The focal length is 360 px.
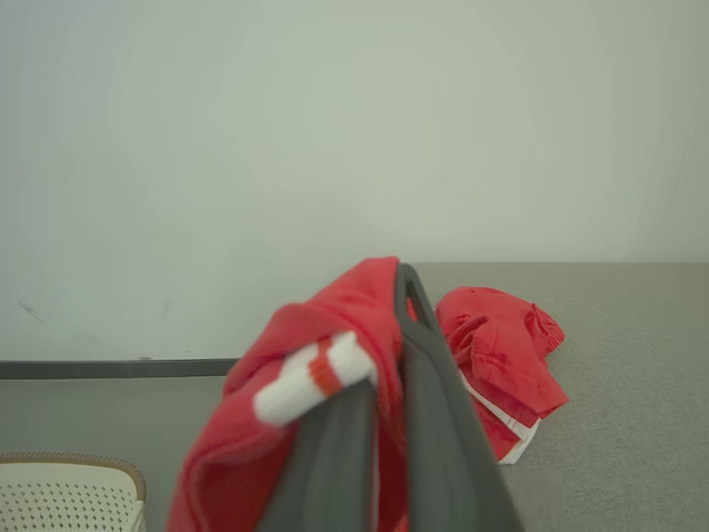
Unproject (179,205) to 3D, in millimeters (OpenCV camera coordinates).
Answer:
(-296, -104, 630)

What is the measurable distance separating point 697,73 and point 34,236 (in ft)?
3.960

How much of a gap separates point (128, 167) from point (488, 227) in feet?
2.128

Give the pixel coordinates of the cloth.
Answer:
(314, 369)

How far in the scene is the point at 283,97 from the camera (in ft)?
1.851

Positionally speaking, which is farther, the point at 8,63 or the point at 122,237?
the point at 122,237

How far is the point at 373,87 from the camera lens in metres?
0.571

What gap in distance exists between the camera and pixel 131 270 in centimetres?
67.9

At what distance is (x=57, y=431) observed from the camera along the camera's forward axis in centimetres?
65.6

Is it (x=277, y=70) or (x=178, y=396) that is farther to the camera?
(x=178, y=396)

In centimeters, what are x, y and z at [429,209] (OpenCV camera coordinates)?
(14.5, -10.8, 68.5)

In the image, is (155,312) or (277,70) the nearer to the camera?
(277,70)

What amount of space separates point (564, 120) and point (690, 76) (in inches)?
9.89

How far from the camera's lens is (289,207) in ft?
2.149

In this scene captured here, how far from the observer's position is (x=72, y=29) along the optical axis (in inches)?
19.03

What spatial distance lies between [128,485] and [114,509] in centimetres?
6.8

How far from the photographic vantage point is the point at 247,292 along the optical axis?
73.1 centimetres

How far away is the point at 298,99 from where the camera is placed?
56.8 centimetres
